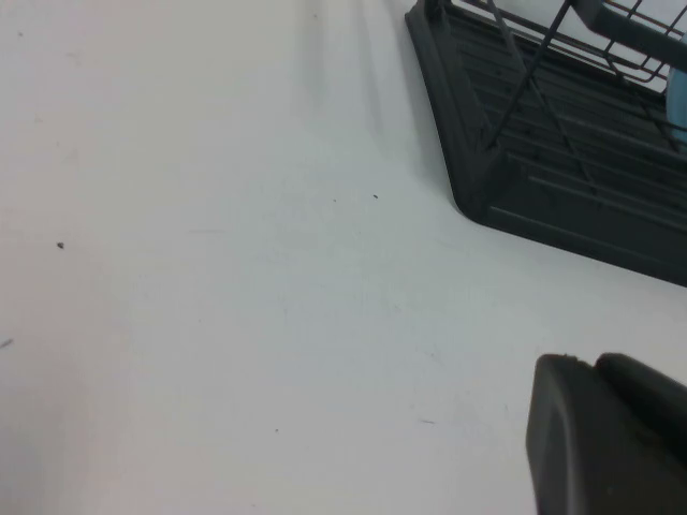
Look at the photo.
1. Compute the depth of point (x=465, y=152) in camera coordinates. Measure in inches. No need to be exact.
15
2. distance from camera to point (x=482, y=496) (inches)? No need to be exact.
9
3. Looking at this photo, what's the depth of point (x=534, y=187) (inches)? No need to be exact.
14
